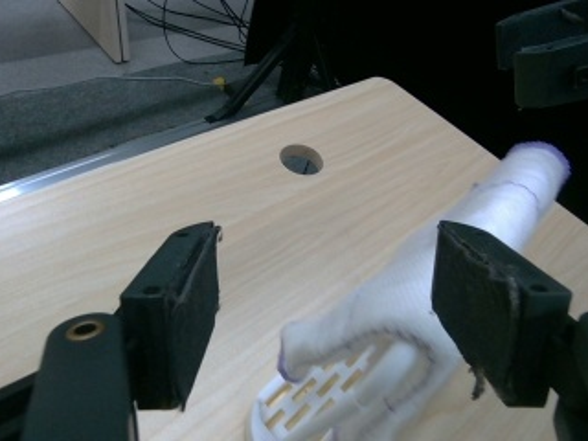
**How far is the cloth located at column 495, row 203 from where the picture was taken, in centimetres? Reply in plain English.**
The camera is 14.8 centimeters from the cloth located at column 495, row 203.

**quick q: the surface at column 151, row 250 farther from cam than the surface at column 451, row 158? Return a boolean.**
false

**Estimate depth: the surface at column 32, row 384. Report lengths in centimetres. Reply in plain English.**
The depth is 6.1 centimeters.

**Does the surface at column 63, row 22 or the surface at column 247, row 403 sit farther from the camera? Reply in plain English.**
The surface at column 63, row 22.

